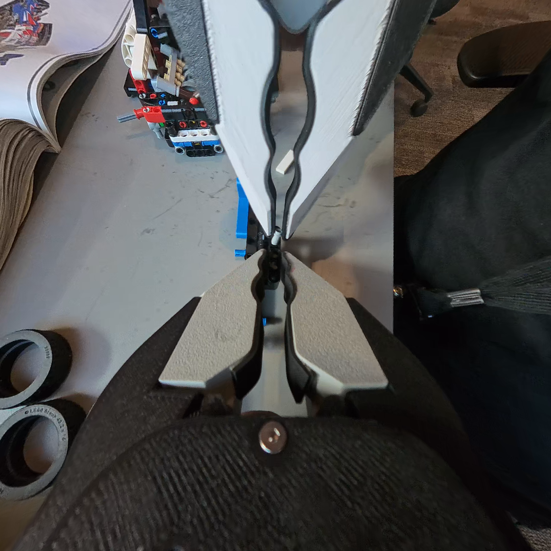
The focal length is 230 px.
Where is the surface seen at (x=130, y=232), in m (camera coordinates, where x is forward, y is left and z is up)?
(0.175, 0.110, 0.033)

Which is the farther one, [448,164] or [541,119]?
[448,164]

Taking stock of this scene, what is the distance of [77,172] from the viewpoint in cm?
19.2

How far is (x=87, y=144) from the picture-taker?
0.20m

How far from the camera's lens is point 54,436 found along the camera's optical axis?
0.433ft

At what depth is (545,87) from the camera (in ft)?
0.44

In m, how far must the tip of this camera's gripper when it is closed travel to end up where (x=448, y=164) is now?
0.16

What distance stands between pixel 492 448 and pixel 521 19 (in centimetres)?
244.0

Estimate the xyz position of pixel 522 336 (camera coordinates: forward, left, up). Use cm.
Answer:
(12.7, -13.6, -3.3)

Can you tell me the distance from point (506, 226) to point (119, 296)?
0.25 metres

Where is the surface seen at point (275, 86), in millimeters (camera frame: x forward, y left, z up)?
(222, 0, 181)

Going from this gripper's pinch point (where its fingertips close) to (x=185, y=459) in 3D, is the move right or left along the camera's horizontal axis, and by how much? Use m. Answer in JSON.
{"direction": "left", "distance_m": 0.018}

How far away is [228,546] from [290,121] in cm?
25.7

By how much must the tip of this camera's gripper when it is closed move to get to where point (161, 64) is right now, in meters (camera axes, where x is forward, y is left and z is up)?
(0.052, 0.100, 0.171)

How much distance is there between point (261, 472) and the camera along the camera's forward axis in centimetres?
4.5

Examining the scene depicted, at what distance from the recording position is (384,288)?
163 millimetres

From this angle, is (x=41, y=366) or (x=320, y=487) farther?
(x=41, y=366)

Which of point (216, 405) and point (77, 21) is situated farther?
point (77, 21)

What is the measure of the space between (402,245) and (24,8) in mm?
483

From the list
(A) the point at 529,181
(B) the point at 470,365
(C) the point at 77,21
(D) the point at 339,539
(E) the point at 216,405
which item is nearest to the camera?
(D) the point at 339,539

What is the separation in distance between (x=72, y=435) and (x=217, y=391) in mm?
120

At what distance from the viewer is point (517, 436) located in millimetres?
137

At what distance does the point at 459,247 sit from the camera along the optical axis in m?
0.16

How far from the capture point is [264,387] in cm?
14.2

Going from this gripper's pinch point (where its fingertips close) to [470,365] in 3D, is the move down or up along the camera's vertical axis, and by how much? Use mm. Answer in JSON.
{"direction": "down", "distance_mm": 74}

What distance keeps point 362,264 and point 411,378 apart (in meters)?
0.11

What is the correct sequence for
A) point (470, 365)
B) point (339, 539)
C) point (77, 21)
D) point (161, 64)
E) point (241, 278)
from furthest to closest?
point (77, 21) → point (161, 64) → point (470, 365) → point (241, 278) → point (339, 539)
